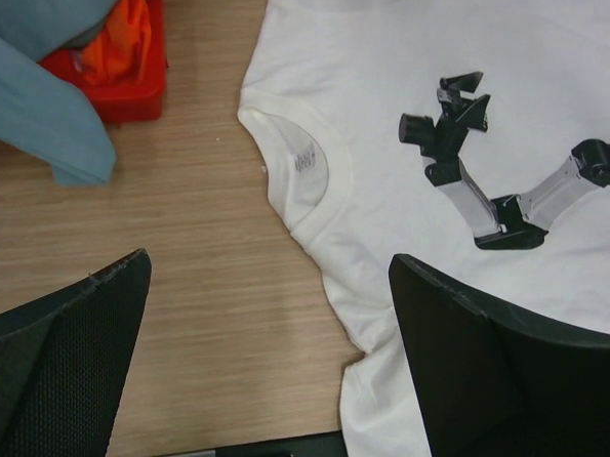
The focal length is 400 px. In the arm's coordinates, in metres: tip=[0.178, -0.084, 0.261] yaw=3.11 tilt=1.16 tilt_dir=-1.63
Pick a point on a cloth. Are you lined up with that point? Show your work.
Cloth: pixel (5, 95)
Going straight down, the gripper lands at: (262, 303)
Offset right in the picture ≈ -0.196 m
Offset up in the picture ≈ 0.144 m
Picture right, in the arm's axes = (cos(yaw), sin(yaw)) = (cos(3.11), sin(3.11)) = (-1.000, 0.032)
Picture up, in the arm's axes = (-sin(yaw), cos(yaw)) = (-0.032, -1.000)
Move = offset right × picture right + offset up × picture up = -0.196 × (-1.000, 0.032) + 0.144 × (-0.032, -1.000) = (0.191, -0.150) m
New position = tip + move = (0.178, -0.084) + (0.191, -0.150) = (0.369, -0.234) m
Distance to move = √(0.191² + (-0.150)²) = 0.243 m
Lined up (within 0.02 m)? 0.243 ≥ 0.02, so no
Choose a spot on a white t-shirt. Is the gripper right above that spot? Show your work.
White t-shirt: pixel (356, 49)
Going straight down, the gripper lands at: (262, 303)
Offset right in the picture ≈ 0.106 m
Offset up in the picture ≈ 0.288 m
Picture right, in the arm's axes = (cos(yaw), sin(yaw)) = (cos(3.11), sin(3.11)) = (-1.000, 0.032)
Picture up, in the arm's axes = (-sin(yaw), cos(yaw)) = (-0.032, -1.000)
Move = offset right × picture right + offset up × picture up = 0.106 × (-1.000, 0.032) + 0.288 × (-0.032, -1.000) = (-0.115, -0.285) m
New position = tip + move = (0.178, -0.084) + (-0.115, -0.285) = (0.063, -0.369) m
Distance to move = √((-0.115)² + (-0.285)²) = 0.307 m
Lined up (within 0.02 m)? 0.307 ≥ 0.02, so no
